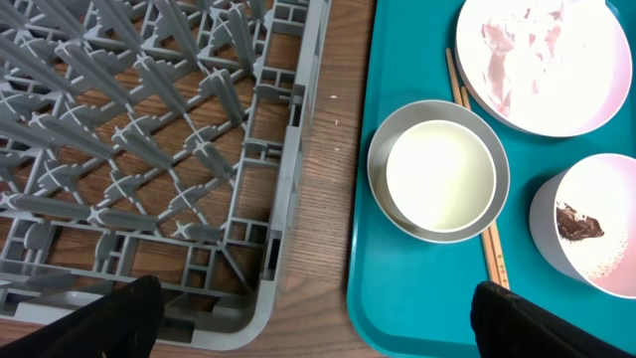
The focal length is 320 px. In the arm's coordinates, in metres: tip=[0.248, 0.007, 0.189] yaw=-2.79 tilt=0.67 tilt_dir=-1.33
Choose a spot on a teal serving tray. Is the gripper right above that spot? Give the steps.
Teal serving tray: pixel (415, 277)
Spot straight below the gripper: (297, 264)
Error right in the picture ≈ 0.108 m
Error up in the picture ≈ -0.012 m
Picture right, in the arm's axes = (cos(yaw), sin(yaw)) = (cos(-2.79), sin(-2.79)) = (-0.939, -0.344)
Picture up, in the arm's axes = (-sin(yaw), cos(yaw)) = (0.344, -0.939)
Move = error right × picture right + error up × picture up = 0.108 × (-0.939, -0.344) + (-0.012) × (0.344, -0.939) = (-0.106, -0.026) m
Goal = tip + move = (0.248, 0.007) + (-0.106, -0.026) = (0.142, -0.019) m
Length of the move = √((-0.106)² + (-0.026)²) = 0.109 m
Lined up (within 0.02 m)? 0.109 ≥ 0.02, so no
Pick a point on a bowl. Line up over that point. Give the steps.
Bowl: pixel (592, 189)
Spot straight below the gripper: (297, 264)
Error right in the picture ≈ 0.278 m
Error up in the picture ≈ 0.070 m
Picture right, in the arm's axes = (cos(yaw), sin(yaw)) = (cos(-2.79), sin(-2.79)) = (-0.939, -0.344)
Picture up, in the arm's axes = (-sin(yaw), cos(yaw)) = (0.344, -0.939)
Move = error right × picture right + error up × picture up = 0.278 × (-0.939, -0.344) + 0.070 × (0.344, -0.939) = (-0.237, -0.161) m
Goal = tip + move = (0.248, 0.007) + (-0.237, -0.161) = (0.011, -0.154) m
Length of the move = √((-0.237)² + (-0.161)²) = 0.287 m
Lined up before moving (within 0.02 m)? 0.287 ≥ 0.02, so no
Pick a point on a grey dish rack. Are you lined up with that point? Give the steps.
Grey dish rack: pixel (102, 36)
Spot straight below the gripper: (297, 264)
Error right in the picture ≈ -0.186 m
Error up in the picture ≈ 0.205 m
Picture right, in the arm's axes = (cos(yaw), sin(yaw)) = (cos(-2.79), sin(-2.79)) = (-0.939, -0.344)
Picture up, in the arm's axes = (-sin(yaw), cos(yaw)) = (0.344, -0.939)
Move = error right × picture right + error up × picture up = -0.186 × (-0.939, -0.344) + 0.205 × (0.344, -0.939) = (0.245, -0.129) m
Goal = tip + move = (0.248, 0.007) + (0.245, -0.129) = (0.493, -0.122) m
Length of the move = √(0.245² + (-0.129)²) = 0.277 m
Lined up (within 0.02 m)? 0.277 ≥ 0.02, so no
